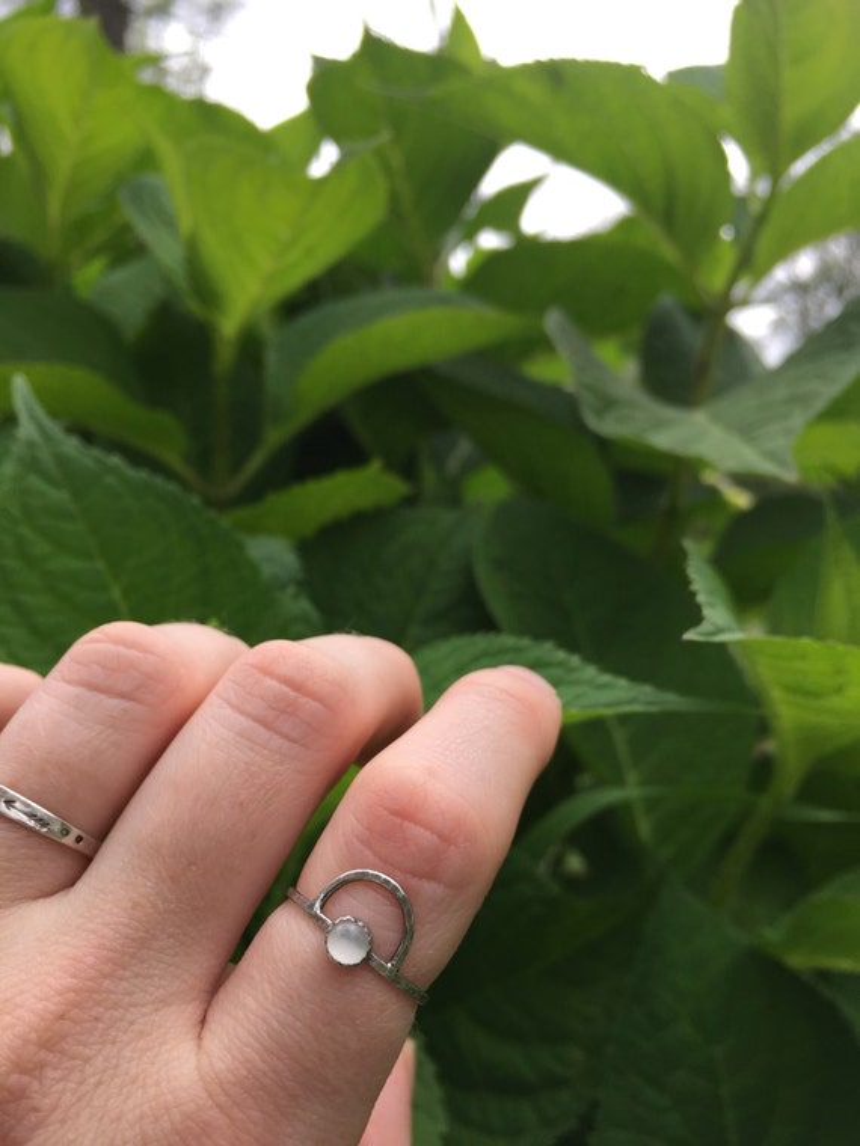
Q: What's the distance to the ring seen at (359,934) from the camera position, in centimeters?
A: 16.3
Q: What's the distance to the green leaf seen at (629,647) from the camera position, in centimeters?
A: 25.3
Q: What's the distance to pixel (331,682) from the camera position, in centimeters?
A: 17.8
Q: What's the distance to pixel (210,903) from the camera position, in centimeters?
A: 16.9
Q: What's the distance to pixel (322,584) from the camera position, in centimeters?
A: 26.1
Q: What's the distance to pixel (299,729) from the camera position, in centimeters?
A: 17.5
